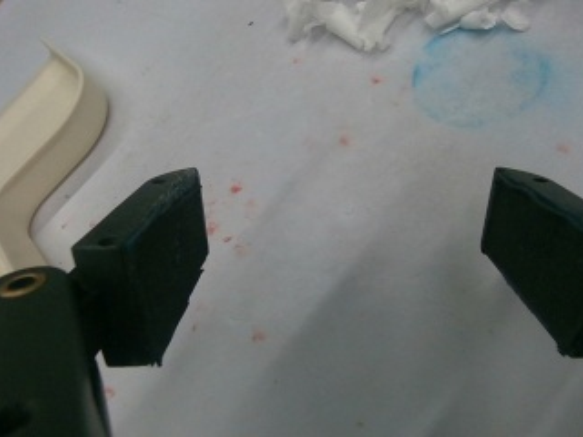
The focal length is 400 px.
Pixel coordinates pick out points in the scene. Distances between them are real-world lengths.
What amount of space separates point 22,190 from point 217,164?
0.09m

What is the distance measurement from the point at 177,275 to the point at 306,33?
13.5 cm

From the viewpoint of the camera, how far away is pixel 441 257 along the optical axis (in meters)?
0.11

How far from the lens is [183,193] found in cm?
9.6

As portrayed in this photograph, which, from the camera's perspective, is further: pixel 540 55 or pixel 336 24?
pixel 336 24

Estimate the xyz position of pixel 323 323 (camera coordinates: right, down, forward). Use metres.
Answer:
(0.010, 0.032, 0.119)

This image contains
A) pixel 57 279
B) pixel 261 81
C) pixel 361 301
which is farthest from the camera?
pixel 261 81

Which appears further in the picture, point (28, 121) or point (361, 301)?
point (28, 121)

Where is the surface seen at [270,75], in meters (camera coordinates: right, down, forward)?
(-0.009, -0.064, 0.176)

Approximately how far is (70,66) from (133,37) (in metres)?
0.04

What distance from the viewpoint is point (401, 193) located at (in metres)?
0.13

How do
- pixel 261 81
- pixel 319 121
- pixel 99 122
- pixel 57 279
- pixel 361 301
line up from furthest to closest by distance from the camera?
pixel 99 122
pixel 261 81
pixel 319 121
pixel 361 301
pixel 57 279

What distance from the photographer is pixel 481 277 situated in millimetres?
107

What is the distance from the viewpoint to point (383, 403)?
104 millimetres

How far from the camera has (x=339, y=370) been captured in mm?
111

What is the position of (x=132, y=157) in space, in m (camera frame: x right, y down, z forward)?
(-0.073, -0.028, 0.188)

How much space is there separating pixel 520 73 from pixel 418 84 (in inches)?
1.36

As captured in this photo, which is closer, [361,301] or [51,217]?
[361,301]

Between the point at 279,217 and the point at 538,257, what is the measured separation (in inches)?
3.36

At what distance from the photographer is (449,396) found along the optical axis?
0.322ft

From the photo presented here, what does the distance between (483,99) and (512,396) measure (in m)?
0.09

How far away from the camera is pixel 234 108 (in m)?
0.18

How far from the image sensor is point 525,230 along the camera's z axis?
7.9cm
